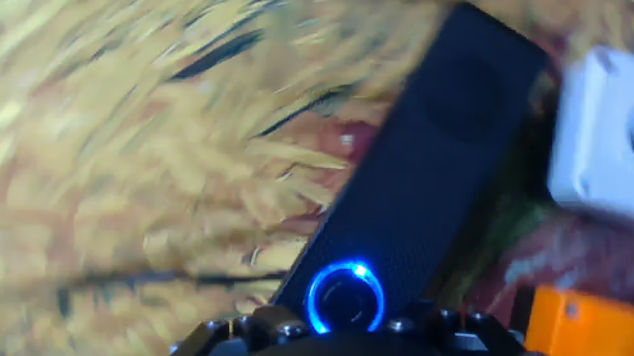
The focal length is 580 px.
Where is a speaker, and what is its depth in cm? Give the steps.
Location: (368, 263)
Endpoints: (368, 152), (469, 214)
Span in the image = √((469 - 368)² + (214 - 152)²) = 119 px
Physical span ≈ 5.8 cm
Distance = focal length × physical span / span in the image = 580 × 5.8 / 119 = 28.3 cm
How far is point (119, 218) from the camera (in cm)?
32.1
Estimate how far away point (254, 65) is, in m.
0.337
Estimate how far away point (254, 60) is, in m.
0.338
